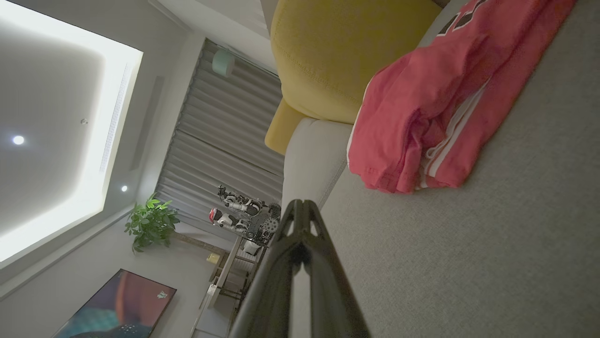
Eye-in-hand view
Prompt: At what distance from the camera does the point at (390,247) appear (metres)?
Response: 0.245 metres

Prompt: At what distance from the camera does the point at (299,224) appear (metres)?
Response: 0.090 metres

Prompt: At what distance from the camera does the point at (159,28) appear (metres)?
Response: 2.796 metres

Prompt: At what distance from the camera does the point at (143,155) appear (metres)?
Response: 3.695 metres

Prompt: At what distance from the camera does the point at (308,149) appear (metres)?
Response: 1.156 metres

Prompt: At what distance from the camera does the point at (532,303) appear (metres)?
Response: 0.128 metres

